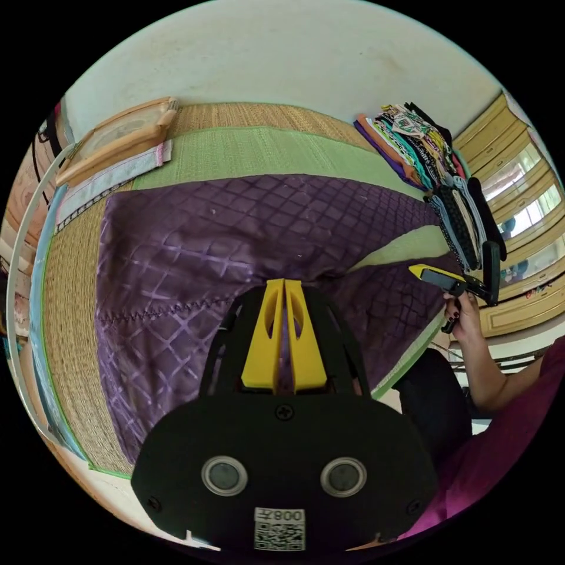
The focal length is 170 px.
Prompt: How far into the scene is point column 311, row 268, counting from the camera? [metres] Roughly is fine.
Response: 0.24

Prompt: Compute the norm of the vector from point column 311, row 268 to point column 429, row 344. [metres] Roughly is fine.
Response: 0.40

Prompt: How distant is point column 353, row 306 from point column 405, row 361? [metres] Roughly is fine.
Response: 0.20

